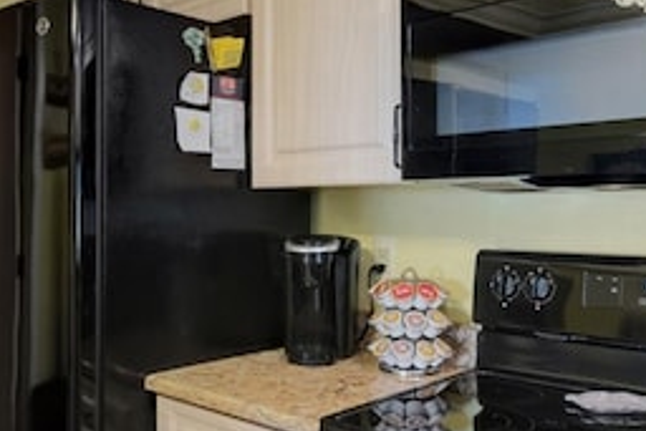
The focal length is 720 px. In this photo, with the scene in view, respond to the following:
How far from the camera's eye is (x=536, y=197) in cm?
174

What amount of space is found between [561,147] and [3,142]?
3.93ft

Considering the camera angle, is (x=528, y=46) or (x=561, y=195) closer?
(x=528, y=46)

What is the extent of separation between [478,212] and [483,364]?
0.36 meters

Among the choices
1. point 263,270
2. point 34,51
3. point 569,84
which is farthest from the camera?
point 263,270

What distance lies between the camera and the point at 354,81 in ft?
5.37

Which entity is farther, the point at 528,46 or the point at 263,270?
the point at 263,270

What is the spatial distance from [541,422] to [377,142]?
64 cm

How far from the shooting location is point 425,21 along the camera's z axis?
147 cm

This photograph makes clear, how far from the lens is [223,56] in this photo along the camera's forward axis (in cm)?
182

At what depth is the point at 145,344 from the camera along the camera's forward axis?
1.62 metres

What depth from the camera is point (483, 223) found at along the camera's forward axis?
1813 mm

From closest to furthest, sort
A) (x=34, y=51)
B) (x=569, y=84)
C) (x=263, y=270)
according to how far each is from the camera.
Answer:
(x=569, y=84), (x=34, y=51), (x=263, y=270)

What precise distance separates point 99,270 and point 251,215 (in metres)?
0.48

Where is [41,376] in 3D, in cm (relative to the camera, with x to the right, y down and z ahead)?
(-63, 36, 156)

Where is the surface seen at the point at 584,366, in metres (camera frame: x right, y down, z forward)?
(0.53, 0.32, 1.60)

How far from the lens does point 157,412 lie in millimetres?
1620

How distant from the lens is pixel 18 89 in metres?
1.59

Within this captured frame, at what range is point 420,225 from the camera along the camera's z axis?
193 centimetres

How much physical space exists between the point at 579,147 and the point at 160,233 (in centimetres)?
90

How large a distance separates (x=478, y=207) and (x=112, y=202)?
34.5 inches

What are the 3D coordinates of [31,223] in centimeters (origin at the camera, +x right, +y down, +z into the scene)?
(-66, 2, 155)
